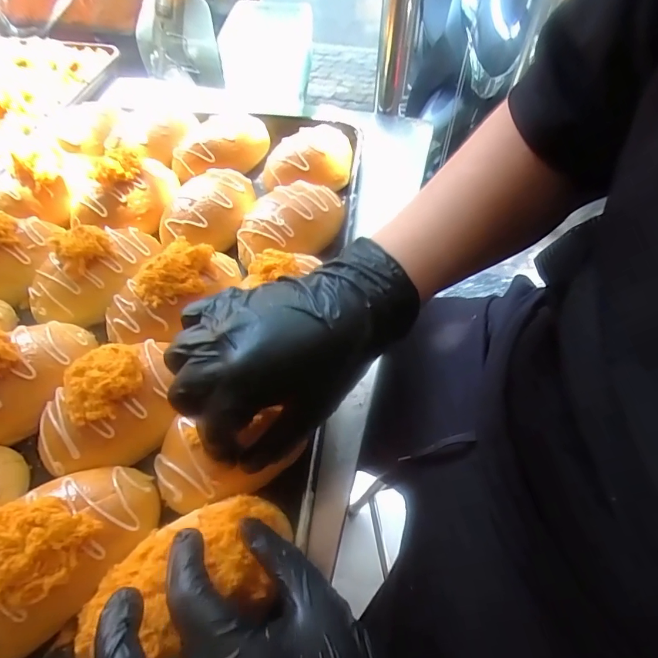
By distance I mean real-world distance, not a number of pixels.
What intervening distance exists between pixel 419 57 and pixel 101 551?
1824 millimetres

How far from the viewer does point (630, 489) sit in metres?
0.217

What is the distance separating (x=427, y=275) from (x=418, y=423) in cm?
18.0

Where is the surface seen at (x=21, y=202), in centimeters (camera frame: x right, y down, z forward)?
(-31.5, -12.9, 44.2)

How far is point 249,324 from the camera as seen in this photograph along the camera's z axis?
0.728 feet

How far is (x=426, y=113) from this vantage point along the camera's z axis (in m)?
1.719

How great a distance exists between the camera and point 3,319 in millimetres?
372

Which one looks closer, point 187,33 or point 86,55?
point 86,55

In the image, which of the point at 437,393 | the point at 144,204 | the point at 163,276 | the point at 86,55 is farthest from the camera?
the point at 86,55

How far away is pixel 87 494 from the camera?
0.273m

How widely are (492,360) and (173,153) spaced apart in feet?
1.399

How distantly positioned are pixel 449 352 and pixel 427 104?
5.372 ft

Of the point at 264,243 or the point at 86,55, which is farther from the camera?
the point at 86,55

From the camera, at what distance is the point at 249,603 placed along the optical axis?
0.240 metres

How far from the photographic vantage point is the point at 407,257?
24.7cm

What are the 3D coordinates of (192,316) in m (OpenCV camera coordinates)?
(-0.078, -0.007, 0.247)

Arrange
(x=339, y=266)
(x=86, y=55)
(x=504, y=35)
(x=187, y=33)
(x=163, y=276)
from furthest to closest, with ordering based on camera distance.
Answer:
(x=187, y=33) → (x=504, y=35) → (x=86, y=55) → (x=163, y=276) → (x=339, y=266)

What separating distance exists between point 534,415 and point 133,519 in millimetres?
272

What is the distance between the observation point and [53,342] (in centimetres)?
34.2

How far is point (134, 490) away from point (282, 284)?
0.172m

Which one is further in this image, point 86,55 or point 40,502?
point 86,55

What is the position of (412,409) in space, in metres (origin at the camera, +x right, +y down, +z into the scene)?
(0.077, 0.075, 0.402)

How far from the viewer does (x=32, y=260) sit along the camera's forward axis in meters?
0.410
